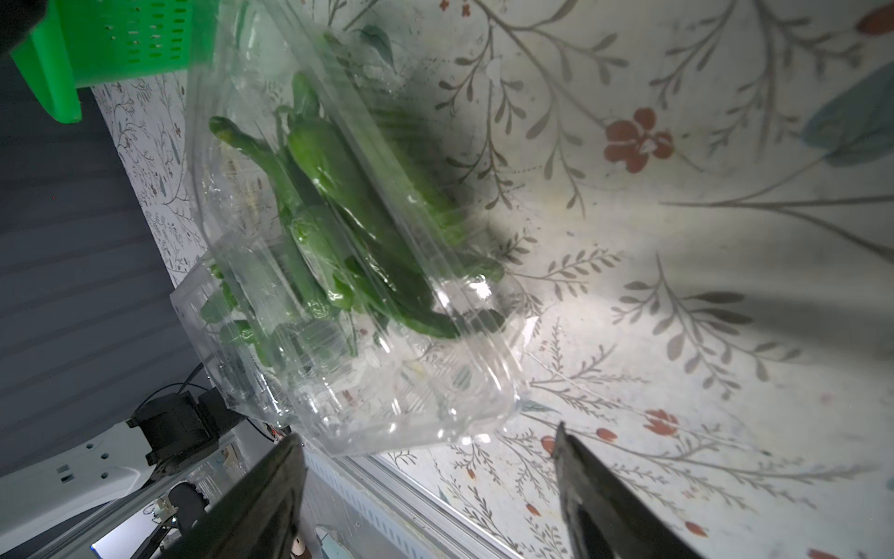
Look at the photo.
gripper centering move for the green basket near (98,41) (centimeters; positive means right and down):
(-21.2, -12.2)
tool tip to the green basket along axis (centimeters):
17.1
